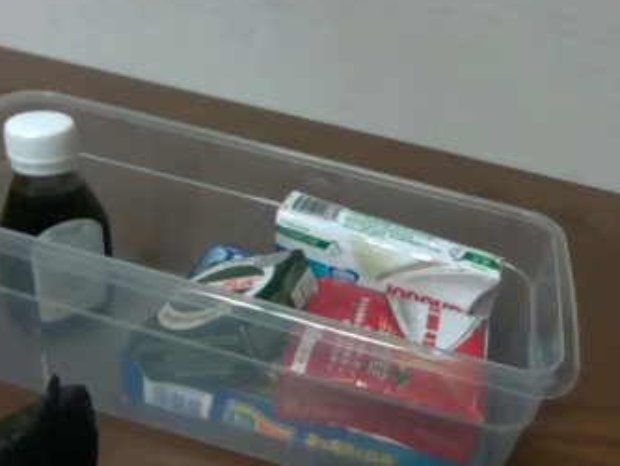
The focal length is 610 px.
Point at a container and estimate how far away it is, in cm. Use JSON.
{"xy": [194, 183], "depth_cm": 35.1}
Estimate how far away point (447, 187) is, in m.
0.545
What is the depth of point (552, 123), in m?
0.580
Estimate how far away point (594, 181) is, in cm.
60.2
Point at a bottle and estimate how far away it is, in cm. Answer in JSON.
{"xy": [53, 211], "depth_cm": 28.5}
